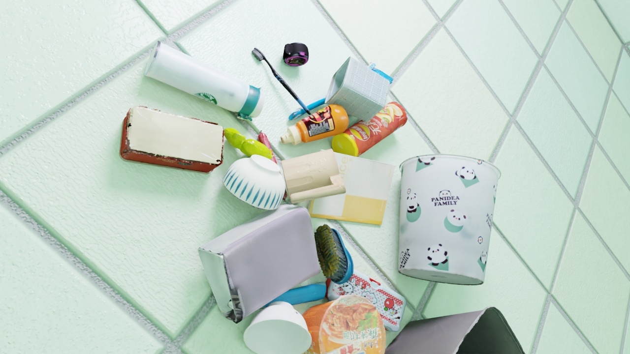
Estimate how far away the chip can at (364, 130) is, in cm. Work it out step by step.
Opposite edges: (334, 152), (405, 109)
Real span across the line of sight: about 19.4 cm
Span in pixels = sqrt((405 - 334)^2 + (152 - 109)^2) = 83 px
Focal length: about 450 px
Depth = focal length * real span / span in pixels = 450 * 19.4 / 83 = 105.2 cm
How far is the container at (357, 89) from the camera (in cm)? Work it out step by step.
Opposite edges: (332, 77), (385, 104)
Real span across the line of sight: about 13.2 cm
Span in pixels = sqrt((385 - 332)^2 + (104 - 77)^2) = 59 px
Depth = focal length * real span / span in pixels = 450 * 13.2 / 59 = 100.7 cm
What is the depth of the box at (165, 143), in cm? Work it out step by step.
Opposite edges: (121, 131), (223, 147)
Real span across the line of sight: about 18.0 cm
Span in pixels = sqrt((223 - 121)^2 + (147 - 131)^2) = 103 px
Depth = focal length * real span / span in pixels = 450 * 18.0 / 103 = 78.6 cm
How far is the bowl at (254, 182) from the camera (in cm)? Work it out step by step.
Opposite edges: (229, 166), (284, 194)
Real span across the line of sight: about 11.4 cm
Span in pixels = sqrt((284 - 229)^2 + (194 - 166)^2) = 62 px
Depth = focal length * real span / span in pixels = 450 * 11.4 / 62 = 82.7 cm
